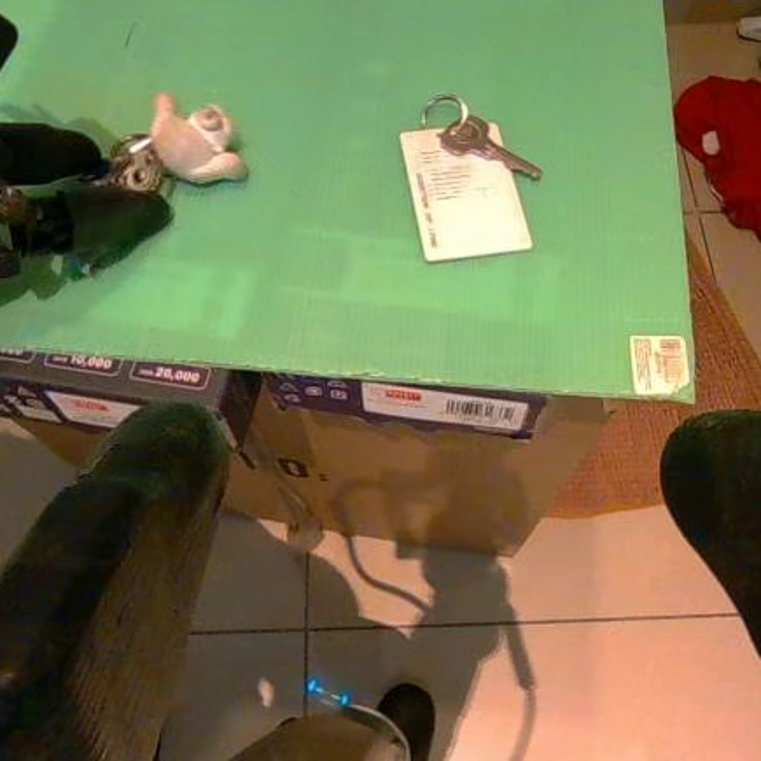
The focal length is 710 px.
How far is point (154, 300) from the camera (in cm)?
32.1
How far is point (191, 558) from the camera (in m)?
0.088
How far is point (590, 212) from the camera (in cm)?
34.0
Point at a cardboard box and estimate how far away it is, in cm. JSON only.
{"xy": [406, 480], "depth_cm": 57.1}
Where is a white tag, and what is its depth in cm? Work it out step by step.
Position in the image: (464, 195)
Opposite edges: (413, 202), (513, 180)
Apparent span = √((513 − 413)² + (202 − 180)²) = 102 px
Actual span ≈ 5.1 cm
Depth = focal length × actual span / apparent span = 710 × 5.1 / 102 = 35.5 cm
